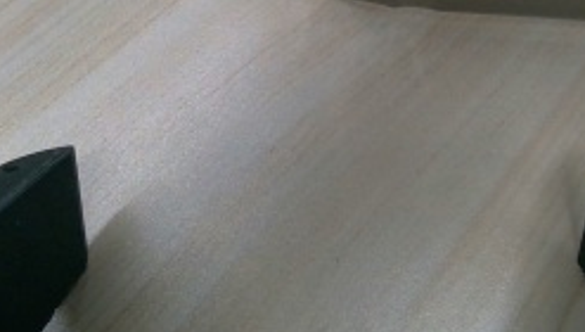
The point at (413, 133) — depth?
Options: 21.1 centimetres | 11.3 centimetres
11.3 centimetres
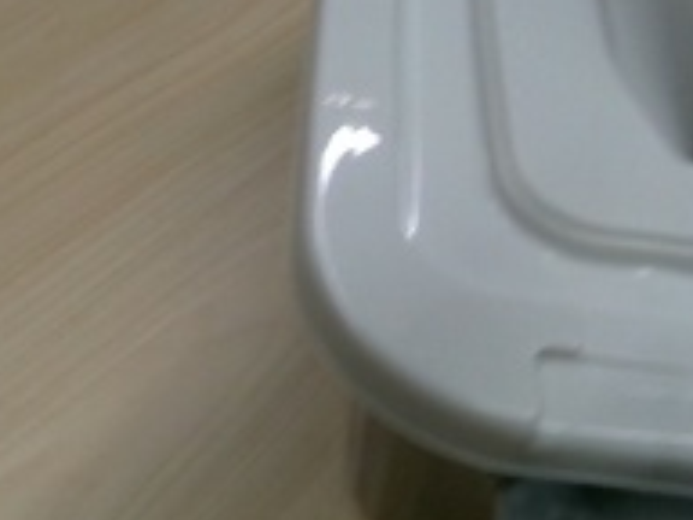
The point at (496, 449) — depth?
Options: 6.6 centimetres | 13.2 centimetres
13.2 centimetres
